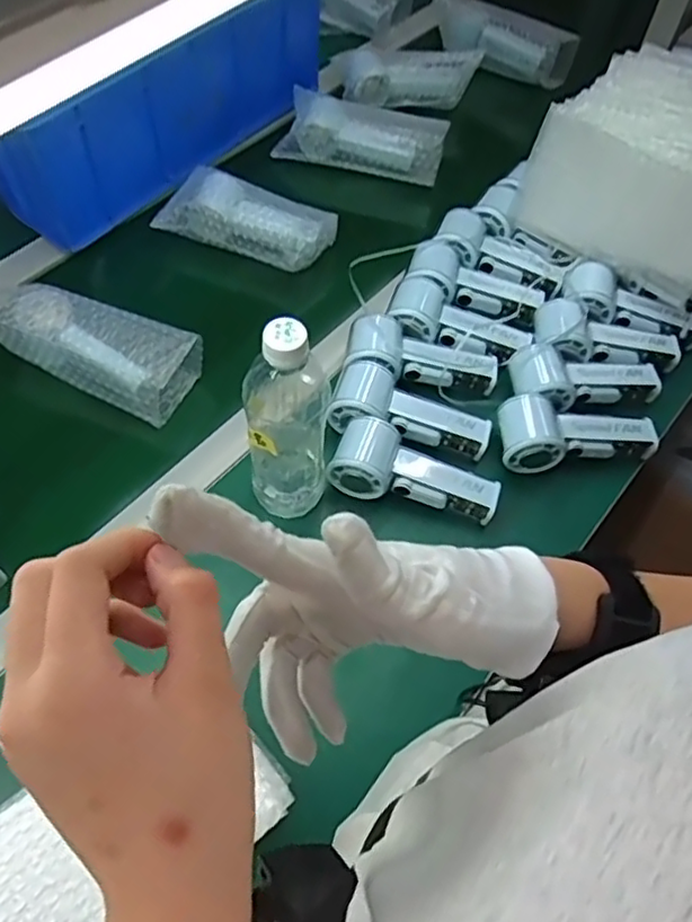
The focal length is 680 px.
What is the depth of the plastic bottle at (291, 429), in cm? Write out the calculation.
Edges: (277, 317), (300, 518)
Physical span: about 16.1 cm
Span in the image = sqrt((300 - 277)^2 + (518 - 317)^2) = 202 px
Depth = focal length * physical span / span in the image = 680 * 16.1 / 202 = 54.2 cm
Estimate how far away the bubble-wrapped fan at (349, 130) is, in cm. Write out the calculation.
Edges: (292, 123), (441, 158)
Physical span: about 19.7 cm
Span in the image = sqrt((441 - 292)^2 + (158 - 123)^2) = 153 px
Depth = focal length * physical span / span in the image = 680 * 19.7 / 153 = 87.6 cm
